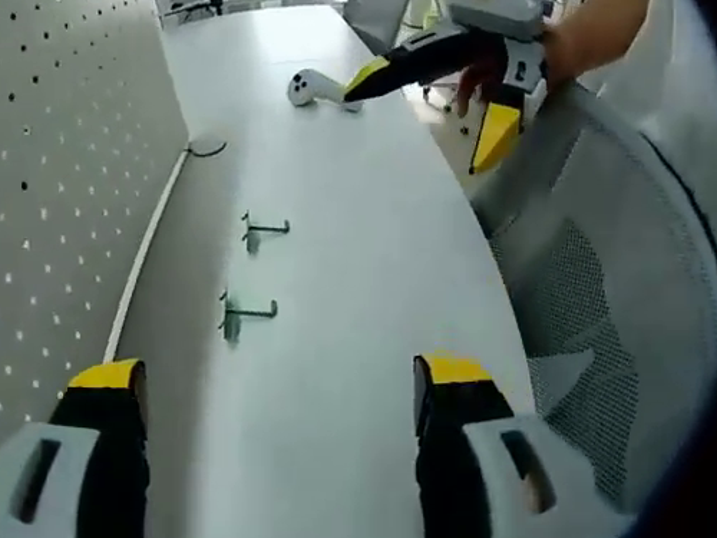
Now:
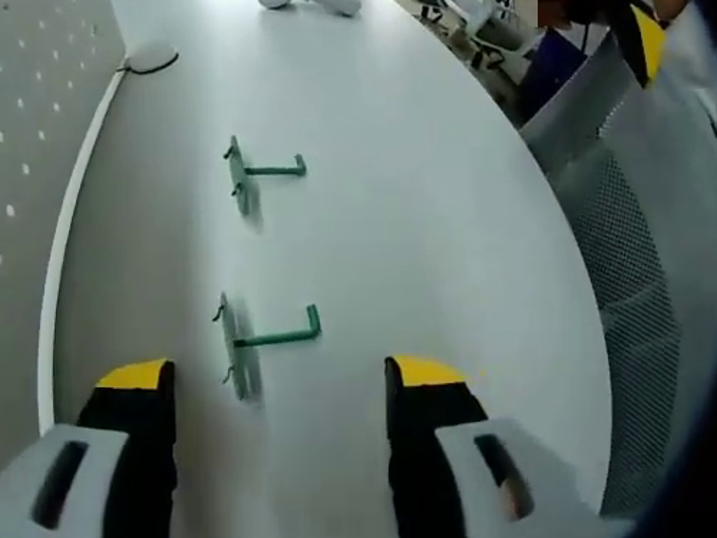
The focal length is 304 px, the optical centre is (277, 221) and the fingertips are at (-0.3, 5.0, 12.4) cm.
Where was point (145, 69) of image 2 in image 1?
[203, 153]
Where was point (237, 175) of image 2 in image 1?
[246, 230]
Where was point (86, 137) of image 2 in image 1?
[158, 205]
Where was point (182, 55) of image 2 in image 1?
[231, 141]
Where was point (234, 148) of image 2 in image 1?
[247, 214]
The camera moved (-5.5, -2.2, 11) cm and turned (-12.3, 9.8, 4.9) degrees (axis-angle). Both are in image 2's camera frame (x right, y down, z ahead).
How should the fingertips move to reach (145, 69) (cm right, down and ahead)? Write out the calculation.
In image 1: (203, 153)
Lens distortion: too large to triangulate
Estimated depth ≈ 23.9 cm
Right of the camera ≈ -12.4 cm
Down from the camera ≈ -14.2 cm
From the fingertips = (right, down, depth) - fingertips = (-12.4, -14.2, 23.9) - (-0.3, 5.0, 12.4) = (-12.1, -19.2, 11.5) cm
If I closed now, would that point be between the fingertips? no
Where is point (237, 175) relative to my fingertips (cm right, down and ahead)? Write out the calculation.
In image 1: (246, 230)
Lens distortion: small
Without the rotation = (246, 230) rotated by (12.3, -9.8, -4.9) degrees = (189, 168)
Shift in x = 189 - 237 = -48 px
Pixels from centre = 189 - 277 = -88 px
Depth = (focal length × move right - pixels from centre × move ahead) / shift = (304 × (-5.5) - (-88) × 11) / (-48) = (-1672 - (-968)) / (-48) = -704 / (-48) = 14.7 cm
Right of the camera = (x - centre x) × depth / focal length = (237 - 277) × 14.7 / 304 = -1.9 cm
Down from the camera = (y - centre y) × depth / focal length = (175 - 221) × 14.7 / 304 = -2.2 cm
From the fingertips = (right, down, depth) - fingertips = (-1.9, -2.2, 14.7) - (-0.3, 5.0, 12.4) = (-1.6, -7.2, 2.3) cm
If I closed now, would that point be between the fingertips? no
